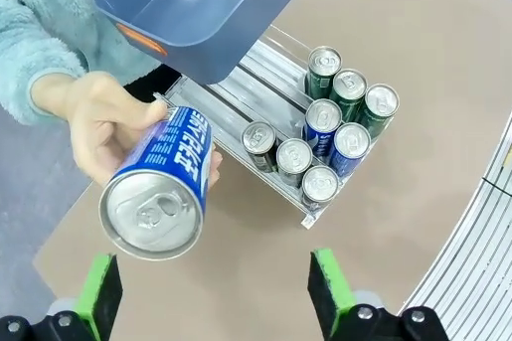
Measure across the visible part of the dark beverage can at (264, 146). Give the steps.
Real size ~ 4.8 cm
Endpoints: (244, 146), (276, 146)
Apparent size = 276 - 244 = 32 px
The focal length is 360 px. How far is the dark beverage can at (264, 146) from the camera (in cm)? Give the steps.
Distance = focal length * real size / apparent size = 360 * 4.8 / 32 = 54.0 cm
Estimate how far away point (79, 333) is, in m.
0.09
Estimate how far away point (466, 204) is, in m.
0.53
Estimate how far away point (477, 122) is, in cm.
56.5
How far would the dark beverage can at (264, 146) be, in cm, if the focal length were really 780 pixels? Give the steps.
Distance = focal length * real size / apparent size = 780 * 4.8 / 32 = 117.0 cm
